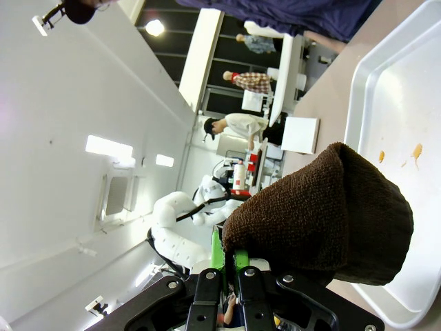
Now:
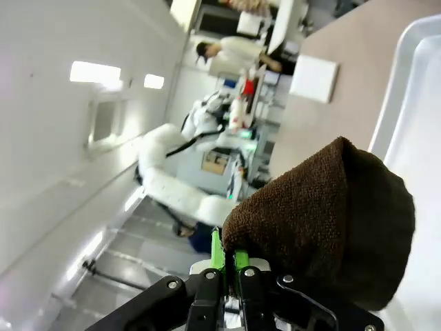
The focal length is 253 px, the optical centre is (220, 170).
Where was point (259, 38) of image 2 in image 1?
[262, 114]
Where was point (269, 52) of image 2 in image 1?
[270, 125]
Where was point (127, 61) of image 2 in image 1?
[139, 138]
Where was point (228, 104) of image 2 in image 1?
[232, 170]
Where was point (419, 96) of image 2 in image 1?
[372, 120]
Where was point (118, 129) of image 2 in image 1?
[130, 205]
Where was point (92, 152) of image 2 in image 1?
[104, 225]
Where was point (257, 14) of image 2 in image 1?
[259, 91]
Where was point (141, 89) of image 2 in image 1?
[153, 167]
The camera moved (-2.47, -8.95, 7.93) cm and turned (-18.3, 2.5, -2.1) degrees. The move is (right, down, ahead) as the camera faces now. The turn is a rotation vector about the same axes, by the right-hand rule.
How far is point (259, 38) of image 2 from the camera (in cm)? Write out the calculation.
Match in image 1: (262, 114)
Lens distortion: too large to triangulate
Depth by eye: about 443.6 cm
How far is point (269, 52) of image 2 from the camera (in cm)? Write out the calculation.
Match in image 1: (270, 125)
Lens distortion: too large to triangulate
Depth by eye: about 203.8 cm
